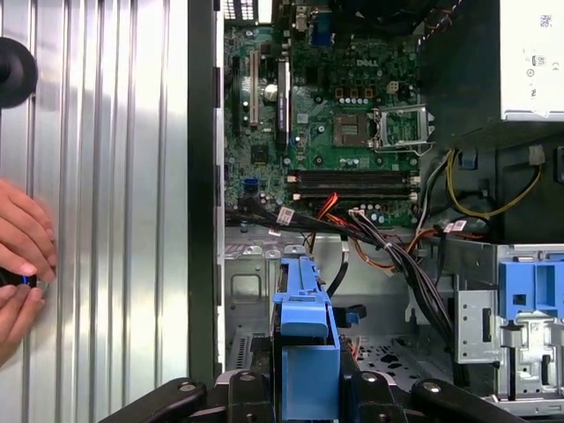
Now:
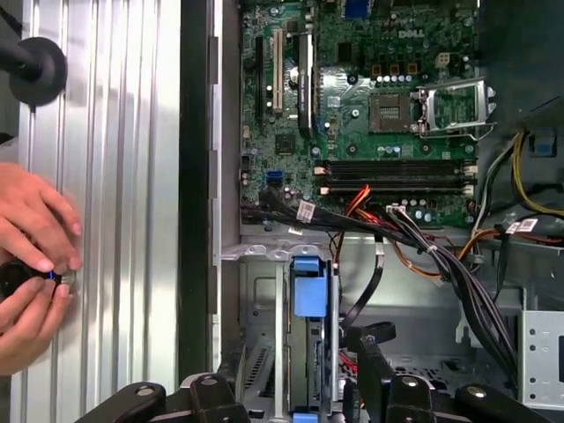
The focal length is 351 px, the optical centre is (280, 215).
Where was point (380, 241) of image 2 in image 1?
[345, 239]
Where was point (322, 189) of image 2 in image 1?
[295, 196]
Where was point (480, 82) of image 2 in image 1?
[422, 108]
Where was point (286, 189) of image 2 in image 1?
[262, 194]
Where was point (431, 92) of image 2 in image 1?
[383, 113]
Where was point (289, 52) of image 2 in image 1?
[263, 72]
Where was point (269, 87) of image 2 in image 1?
[245, 103]
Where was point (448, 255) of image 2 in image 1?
[401, 250]
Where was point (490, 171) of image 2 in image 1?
[429, 181]
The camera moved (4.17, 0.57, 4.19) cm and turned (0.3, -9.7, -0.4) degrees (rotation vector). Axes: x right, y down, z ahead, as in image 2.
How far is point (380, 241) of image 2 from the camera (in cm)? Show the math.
Same point in image 1: (345, 239)
Lens distortion: small
Without the rotation = (345, 239) rotated by (-0.3, 9.7, 0.4) degrees = (409, 243)
Shift in x = 409 - 380 = 29 px
Pixels from centre = 409 - 280 = 129 px
Depth = (focal length * move right - pixels from centre * move ahead) / shift = (351 * 4.17 - 129 * 4.19) / 29 = (1463.67 - 540.51) / 29 = 923.16 / 29 = 31.8 cm
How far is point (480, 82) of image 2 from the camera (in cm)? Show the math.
Same point in image 1: (422, 108)
Lens distortion: small
Without the rotation = (422, 108) rotated by (-0.3, 9.7, 0.4) degrees = (498, 102)
Shift in y = 102 - 82 = 20 px
Pixels from centre = 102 - 215 = -113 px
Depth = (focal length * move down - pixels from centre * move ahead) / shift = (351 * 0.57 - (-113) * 4.19) / 20 = (200.07 - (-473.47)) / 20 = 673.54 / 20 = 33.7 cm
